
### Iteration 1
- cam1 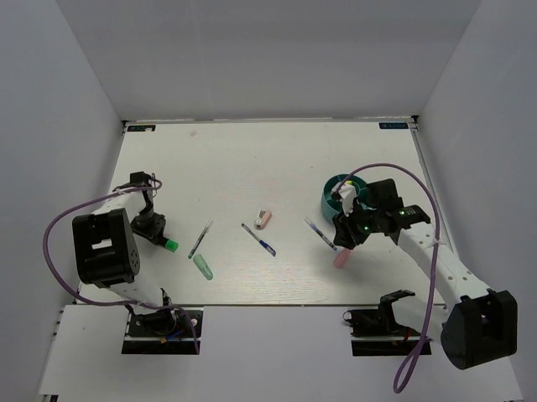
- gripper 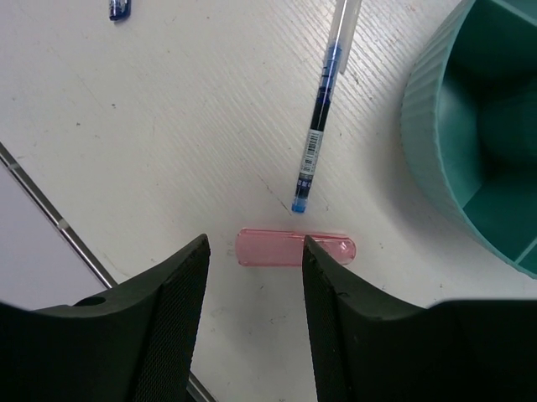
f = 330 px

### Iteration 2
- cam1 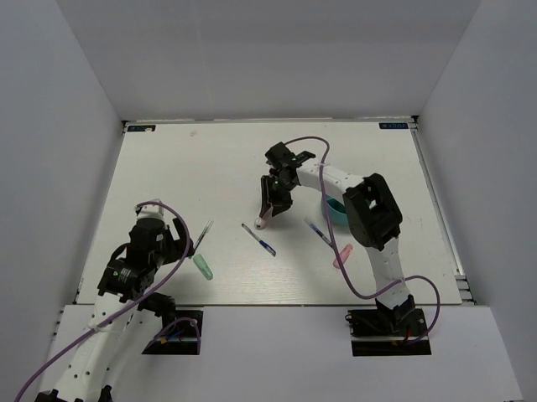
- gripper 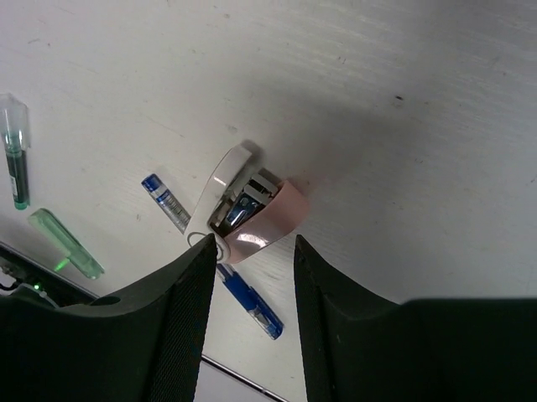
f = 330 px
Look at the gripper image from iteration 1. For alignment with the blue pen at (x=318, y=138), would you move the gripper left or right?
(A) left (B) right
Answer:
B
